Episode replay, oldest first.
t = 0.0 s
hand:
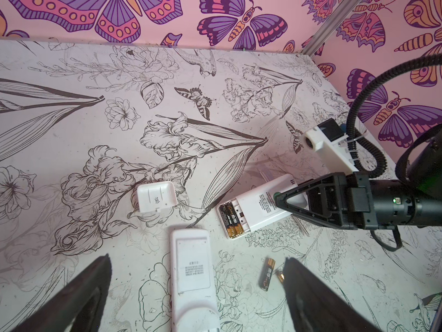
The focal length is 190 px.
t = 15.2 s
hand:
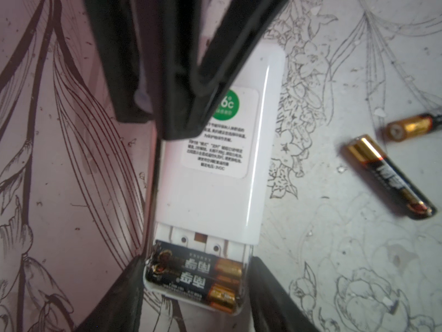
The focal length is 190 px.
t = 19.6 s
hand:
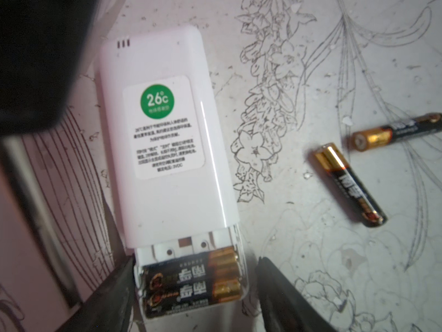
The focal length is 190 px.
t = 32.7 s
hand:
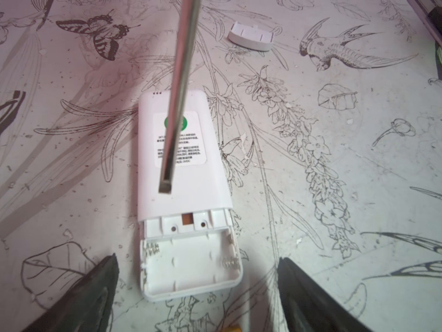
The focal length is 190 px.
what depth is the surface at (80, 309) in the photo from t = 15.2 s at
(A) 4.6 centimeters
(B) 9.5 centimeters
(B)
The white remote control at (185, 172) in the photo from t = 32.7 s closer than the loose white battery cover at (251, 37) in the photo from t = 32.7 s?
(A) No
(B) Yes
(B)
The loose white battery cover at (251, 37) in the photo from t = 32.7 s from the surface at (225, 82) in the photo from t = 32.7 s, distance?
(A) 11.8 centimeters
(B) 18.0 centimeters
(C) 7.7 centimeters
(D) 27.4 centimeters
(C)
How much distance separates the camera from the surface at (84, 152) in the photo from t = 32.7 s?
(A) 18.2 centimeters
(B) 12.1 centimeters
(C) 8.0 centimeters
(B)
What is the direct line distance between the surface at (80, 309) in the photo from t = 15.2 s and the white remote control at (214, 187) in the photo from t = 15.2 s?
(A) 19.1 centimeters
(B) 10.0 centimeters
(B)
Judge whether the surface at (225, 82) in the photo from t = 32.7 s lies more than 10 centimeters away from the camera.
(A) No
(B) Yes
(B)
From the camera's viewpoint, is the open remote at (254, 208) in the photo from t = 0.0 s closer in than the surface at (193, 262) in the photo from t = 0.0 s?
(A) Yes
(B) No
(B)
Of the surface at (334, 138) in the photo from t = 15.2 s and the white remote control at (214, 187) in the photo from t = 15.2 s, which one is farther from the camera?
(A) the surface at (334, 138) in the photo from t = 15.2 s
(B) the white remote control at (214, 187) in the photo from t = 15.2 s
(A)
